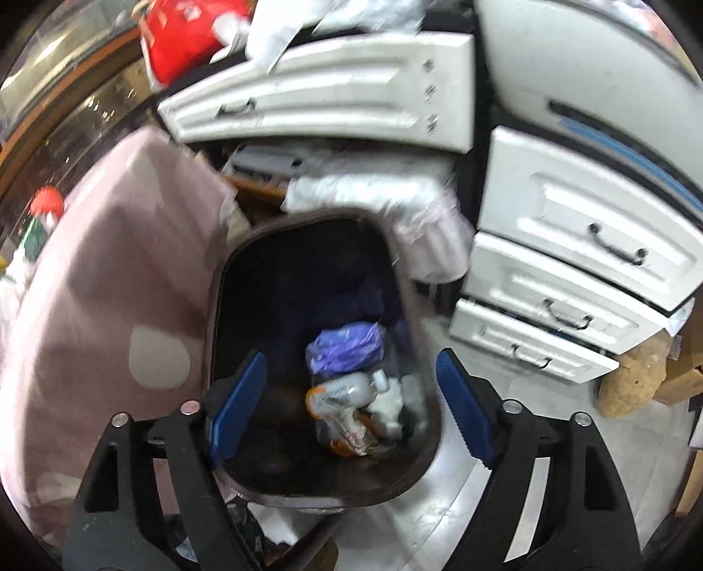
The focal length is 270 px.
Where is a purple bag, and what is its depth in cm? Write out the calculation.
Location: (345, 347)
Edges: (305, 359), (386, 339)
Span in the image = √((386 - 305)² + (359 - 339)²) = 83 px
Physical span ≈ 14.9 cm
Distance from the camera = focal length · physical span / span in the image = 270 · 14.9 / 83 = 48.5 cm
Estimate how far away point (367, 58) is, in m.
0.228
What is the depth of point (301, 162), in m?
0.585
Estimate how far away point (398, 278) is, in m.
0.241
